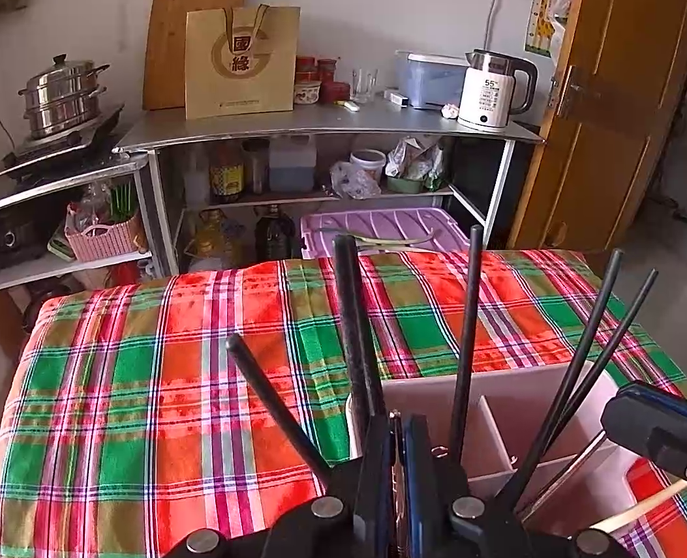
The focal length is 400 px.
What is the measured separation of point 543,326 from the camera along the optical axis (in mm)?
421

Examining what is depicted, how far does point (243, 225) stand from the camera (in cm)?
145.9

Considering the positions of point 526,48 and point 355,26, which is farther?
point 526,48

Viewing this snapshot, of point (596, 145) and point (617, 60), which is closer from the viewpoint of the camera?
point (617, 60)

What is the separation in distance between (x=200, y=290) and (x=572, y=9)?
1242 millimetres

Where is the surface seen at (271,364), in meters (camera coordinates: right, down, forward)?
(-0.068, 0.078, 0.362)

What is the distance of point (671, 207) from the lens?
8.622ft

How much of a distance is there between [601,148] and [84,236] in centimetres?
169.6

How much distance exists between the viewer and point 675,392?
32.8 centimetres

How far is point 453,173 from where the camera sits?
1482mm

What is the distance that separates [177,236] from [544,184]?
1200mm

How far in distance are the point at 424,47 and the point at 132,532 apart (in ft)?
5.037

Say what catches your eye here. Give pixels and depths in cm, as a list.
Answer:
- pink divided utensil holder [530, 390]: 19.7 cm

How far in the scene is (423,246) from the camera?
1245 mm

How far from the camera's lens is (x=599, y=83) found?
1016mm

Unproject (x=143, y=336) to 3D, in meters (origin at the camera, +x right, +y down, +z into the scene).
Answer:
(-0.211, 0.053, 0.381)

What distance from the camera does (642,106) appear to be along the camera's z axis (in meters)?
1.122

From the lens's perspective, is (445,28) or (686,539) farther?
(445,28)
